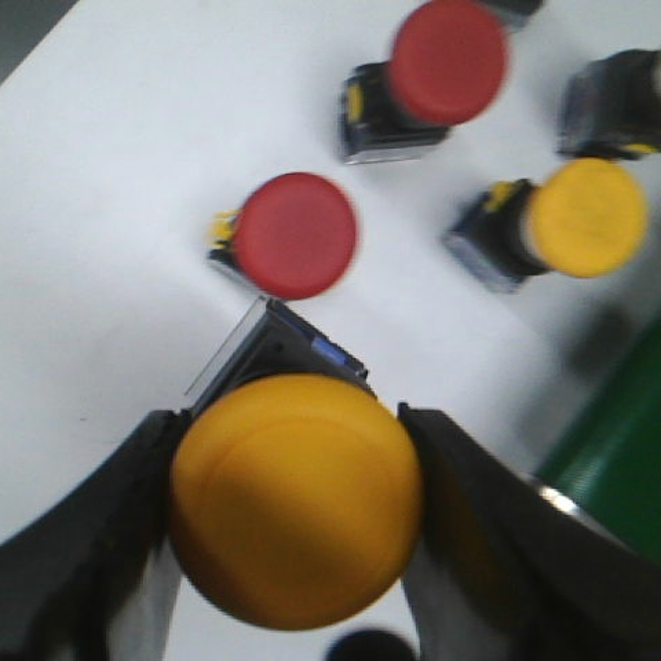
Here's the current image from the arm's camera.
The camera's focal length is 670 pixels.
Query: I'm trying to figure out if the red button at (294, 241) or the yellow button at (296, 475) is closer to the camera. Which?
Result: The yellow button
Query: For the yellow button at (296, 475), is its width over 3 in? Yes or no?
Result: No
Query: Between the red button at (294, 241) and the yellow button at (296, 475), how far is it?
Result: Approximately 10.7 cm
